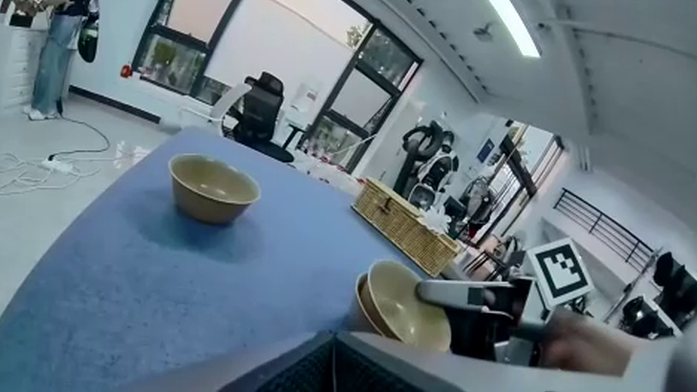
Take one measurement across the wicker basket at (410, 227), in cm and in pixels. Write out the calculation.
Physical size ≈ 30.5 cm
Edge pixels: (362, 188), (449, 263)
Apparent size = sqrt((449 - 362)^2 + (263 - 188)^2) = 115 px
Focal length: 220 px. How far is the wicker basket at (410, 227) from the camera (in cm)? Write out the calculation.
Depth = focal length * physical size / apparent size = 220 * 30.5 / 115 = 58.3 cm
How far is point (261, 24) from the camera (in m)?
2.279
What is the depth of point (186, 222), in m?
0.236
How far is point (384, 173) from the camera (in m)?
3.070
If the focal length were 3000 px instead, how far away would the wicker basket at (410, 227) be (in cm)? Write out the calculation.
Depth = focal length * physical size / apparent size = 3000 * 30.5 / 115 = 795.7 cm
